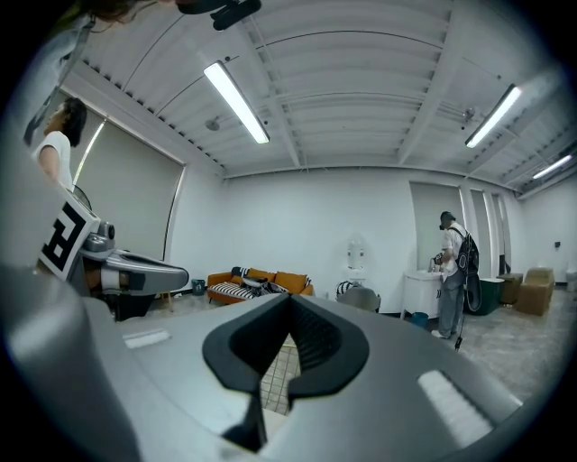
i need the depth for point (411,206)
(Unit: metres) 1.88 m
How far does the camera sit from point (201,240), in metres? 2.51 m
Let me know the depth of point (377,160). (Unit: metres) 2.03 m
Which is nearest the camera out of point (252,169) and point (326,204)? point (326,204)
